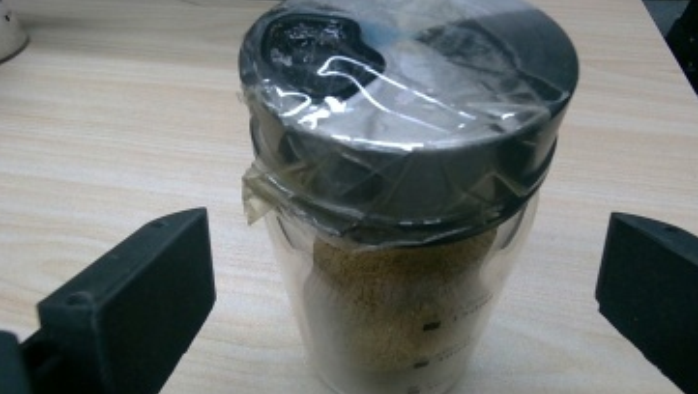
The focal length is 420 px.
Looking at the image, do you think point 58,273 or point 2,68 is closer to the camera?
point 58,273

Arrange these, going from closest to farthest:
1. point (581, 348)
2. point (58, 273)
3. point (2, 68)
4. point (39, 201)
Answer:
1. point (581, 348)
2. point (58, 273)
3. point (39, 201)
4. point (2, 68)

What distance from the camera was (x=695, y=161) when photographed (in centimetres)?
20.7

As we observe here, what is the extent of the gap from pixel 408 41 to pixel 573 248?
0.145 m

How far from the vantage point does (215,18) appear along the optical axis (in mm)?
328

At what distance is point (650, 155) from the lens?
21.2 centimetres

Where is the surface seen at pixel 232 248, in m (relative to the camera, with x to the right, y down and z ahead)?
(-0.051, 0.022, 0.187)

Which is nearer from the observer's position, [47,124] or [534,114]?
[534,114]

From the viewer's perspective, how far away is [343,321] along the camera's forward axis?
0.322 ft

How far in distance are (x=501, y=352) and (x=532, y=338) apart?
0.013 meters

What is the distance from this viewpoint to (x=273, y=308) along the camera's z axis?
0.167 metres

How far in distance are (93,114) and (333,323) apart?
0.225 metres

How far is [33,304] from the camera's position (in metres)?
0.172

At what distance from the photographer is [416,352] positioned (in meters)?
0.105

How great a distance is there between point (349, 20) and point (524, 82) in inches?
1.34

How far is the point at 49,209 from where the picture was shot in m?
0.206

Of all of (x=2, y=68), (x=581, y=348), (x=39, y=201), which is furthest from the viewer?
(x=2, y=68)

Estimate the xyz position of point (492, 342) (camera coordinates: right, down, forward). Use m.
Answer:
(0.053, 0.054, 0.153)

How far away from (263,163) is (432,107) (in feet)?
0.098

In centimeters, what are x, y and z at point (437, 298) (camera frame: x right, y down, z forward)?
(1.8, 2.1, 8.6)

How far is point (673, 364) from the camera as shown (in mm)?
75

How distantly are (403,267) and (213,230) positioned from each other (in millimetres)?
137

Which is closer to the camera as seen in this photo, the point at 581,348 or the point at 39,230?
the point at 581,348
